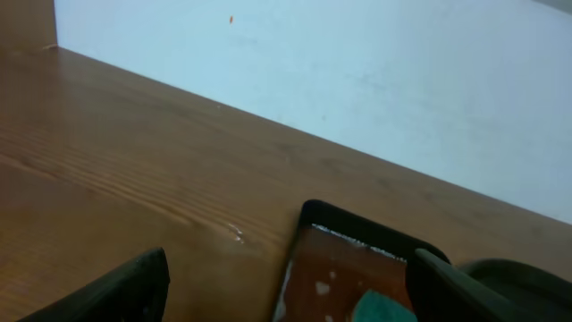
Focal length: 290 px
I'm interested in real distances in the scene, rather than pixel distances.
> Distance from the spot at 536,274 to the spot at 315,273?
Around 340 mm.
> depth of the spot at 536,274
Around 405 mm.
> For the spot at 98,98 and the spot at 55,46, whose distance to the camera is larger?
The spot at 55,46.
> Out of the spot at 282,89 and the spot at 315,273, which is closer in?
The spot at 315,273.
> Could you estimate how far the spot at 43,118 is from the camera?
Around 389 mm.
